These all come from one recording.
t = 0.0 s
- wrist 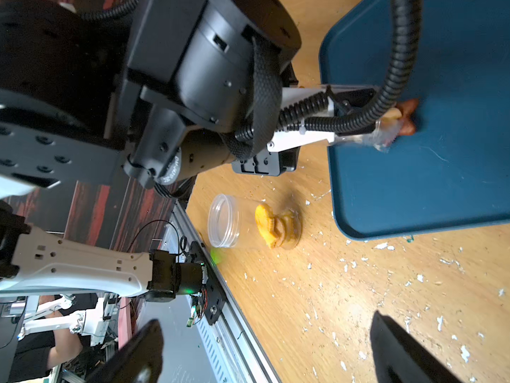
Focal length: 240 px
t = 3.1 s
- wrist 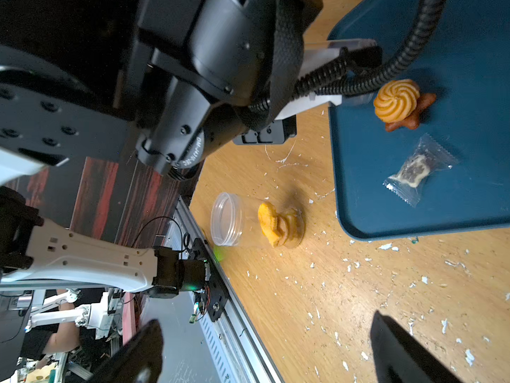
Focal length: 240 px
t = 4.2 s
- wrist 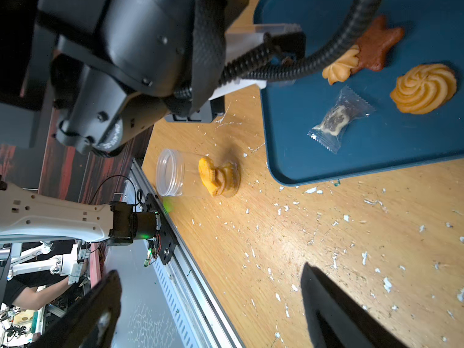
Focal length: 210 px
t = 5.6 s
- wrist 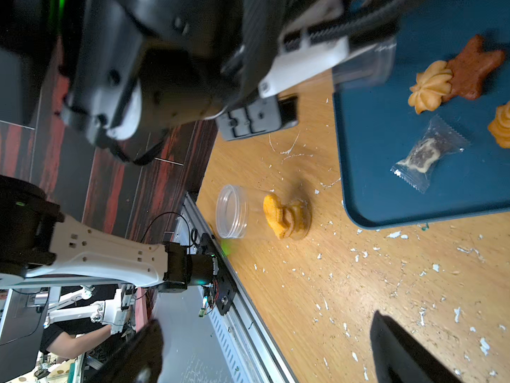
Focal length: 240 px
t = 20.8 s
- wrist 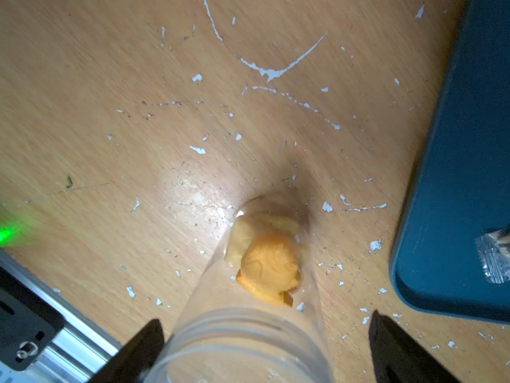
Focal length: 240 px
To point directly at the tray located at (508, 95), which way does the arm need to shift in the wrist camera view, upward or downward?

up

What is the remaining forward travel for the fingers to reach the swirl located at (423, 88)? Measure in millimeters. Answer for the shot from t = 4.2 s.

about 124 millimeters

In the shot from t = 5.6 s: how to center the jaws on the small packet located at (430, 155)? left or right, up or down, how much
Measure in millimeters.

right: 152 millimeters and up: 20 millimeters

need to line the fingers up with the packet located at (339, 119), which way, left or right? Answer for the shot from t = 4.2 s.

right

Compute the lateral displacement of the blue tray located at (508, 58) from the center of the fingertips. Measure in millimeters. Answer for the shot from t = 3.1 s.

right: 212 millimeters

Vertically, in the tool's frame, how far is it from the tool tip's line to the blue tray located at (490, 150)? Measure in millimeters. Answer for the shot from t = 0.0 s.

up: 28 millimeters

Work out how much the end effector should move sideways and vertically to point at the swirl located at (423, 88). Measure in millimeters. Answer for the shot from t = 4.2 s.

right: 184 millimeters and up: 62 millimeters

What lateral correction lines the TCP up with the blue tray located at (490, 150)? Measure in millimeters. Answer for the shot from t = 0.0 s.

right: 196 millimeters

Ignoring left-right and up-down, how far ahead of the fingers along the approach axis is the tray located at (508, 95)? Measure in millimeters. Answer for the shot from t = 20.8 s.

about 105 millimeters

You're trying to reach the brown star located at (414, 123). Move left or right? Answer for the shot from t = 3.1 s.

right

